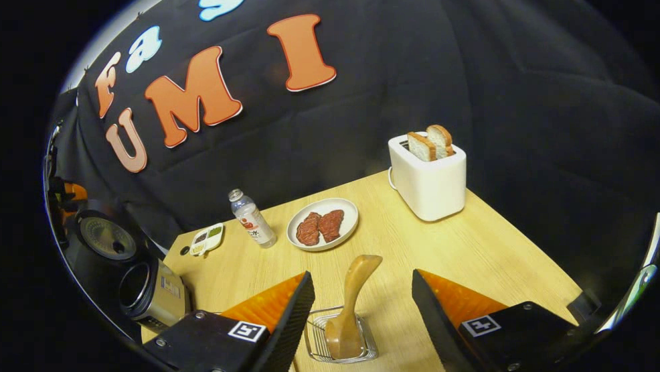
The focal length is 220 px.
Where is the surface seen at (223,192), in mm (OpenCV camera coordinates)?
(-432, 30, 794)

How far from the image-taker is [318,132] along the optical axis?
709 millimetres

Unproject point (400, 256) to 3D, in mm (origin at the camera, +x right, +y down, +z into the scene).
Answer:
(138, 162, 397)

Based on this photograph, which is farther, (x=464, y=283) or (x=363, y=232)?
(x=363, y=232)

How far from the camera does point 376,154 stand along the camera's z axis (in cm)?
76.6

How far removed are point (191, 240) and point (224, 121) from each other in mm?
565

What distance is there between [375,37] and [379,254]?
0.728 metres

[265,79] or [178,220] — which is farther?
[178,220]

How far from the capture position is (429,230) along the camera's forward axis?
0.428 metres

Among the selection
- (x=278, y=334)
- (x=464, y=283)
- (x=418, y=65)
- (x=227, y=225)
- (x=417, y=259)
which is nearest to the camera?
(x=278, y=334)

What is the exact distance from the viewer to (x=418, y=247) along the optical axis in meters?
0.400

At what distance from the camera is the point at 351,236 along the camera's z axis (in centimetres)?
50.8

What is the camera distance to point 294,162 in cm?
75.8

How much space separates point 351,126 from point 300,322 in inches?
27.11

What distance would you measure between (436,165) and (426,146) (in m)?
0.052

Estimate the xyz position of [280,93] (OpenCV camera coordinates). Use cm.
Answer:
(-16.7, -33.5, 62.8)

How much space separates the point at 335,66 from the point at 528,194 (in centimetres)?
80.9

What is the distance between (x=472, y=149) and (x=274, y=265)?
0.854 m

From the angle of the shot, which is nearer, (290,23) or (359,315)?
(359,315)

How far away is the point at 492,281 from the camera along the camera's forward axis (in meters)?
0.250

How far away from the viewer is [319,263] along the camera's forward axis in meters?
0.463

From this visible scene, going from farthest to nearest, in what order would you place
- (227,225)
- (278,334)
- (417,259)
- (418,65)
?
(227,225)
(418,65)
(417,259)
(278,334)

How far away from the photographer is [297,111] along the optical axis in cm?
66.6
